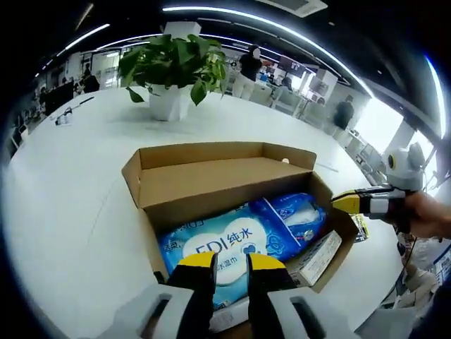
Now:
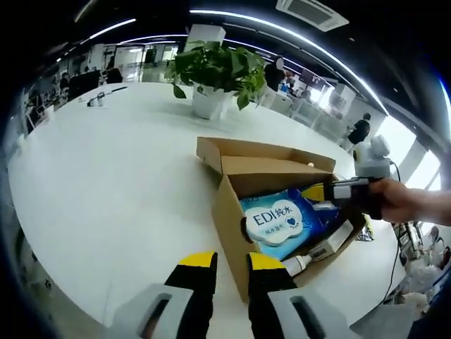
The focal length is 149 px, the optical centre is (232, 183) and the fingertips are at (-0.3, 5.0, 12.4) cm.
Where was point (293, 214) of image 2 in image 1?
[254, 239]
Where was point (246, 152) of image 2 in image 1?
[194, 156]
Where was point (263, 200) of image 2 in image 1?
[212, 223]
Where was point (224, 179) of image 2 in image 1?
[140, 213]
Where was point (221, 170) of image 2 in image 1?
[137, 201]
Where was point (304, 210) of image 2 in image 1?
[272, 229]
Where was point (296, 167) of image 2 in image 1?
[261, 171]
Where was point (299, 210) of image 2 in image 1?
[264, 229]
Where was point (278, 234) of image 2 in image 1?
[229, 270]
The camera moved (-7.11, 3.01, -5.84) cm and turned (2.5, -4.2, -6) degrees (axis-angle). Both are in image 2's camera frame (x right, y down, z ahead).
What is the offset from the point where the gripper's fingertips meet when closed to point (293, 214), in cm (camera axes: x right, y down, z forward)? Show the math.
Same point in image 1: (254, 239)
Lens distortion: small
With the camera's turn undone = (254, 239) rotated by (-2.5, 4.2, 6) degrees = (259, 250)
Shift in y = 250 - 214 = 36 px
Pixels from centre = 250 - 183 = 67 px
Depth = (focal length · move down - pixels from centre · move ahead) / shift = (149 · 3.01 - 67 · (-5.84)) / 36 = (448.49 - (-391.28)) / 36 = 839.77 / 36 = 23.3 cm
Right of the camera ≈ 10.5 cm
Down from the camera ≈ 5.3 cm
Offset = (right, down, depth) - fingertips = (10.5, 5.3, 23.3) - (-0.3, 5.0, 12.4) = (10.8, 0.3, 10.9) cm
Between the fingers? no
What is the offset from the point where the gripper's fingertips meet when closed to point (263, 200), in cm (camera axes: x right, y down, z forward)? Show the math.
Same point in image 1: (212, 223)
Lens distortion: small
With the camera's turn undone = (212, 223) rotated by (-2.5, 4.2, 6) degrees = (218, 228)
Shift in x = 218 - 263 = -45 px
Pixels from centre = 218 - 232 = -14 px
Depth = (focal length · move right - pixels from centre · move ahead) / shift = (149 · (-7.11) - (-14) · (-5.84)) / (-45) = (-1059.39 - 81.76) / (-45) = -1141.15 / (-45) = 25.4 cm
Right of the camera ≈ 5.5 cm
Down from the camera ≈ 2.9 cm
Offset = (right, down, depth) - fingertips = (5.5, 2.9, 25.4) - (-0.3, 5.0, 12.4) = (5.8, -2.1, 13.0) cm
Between the fingers? no
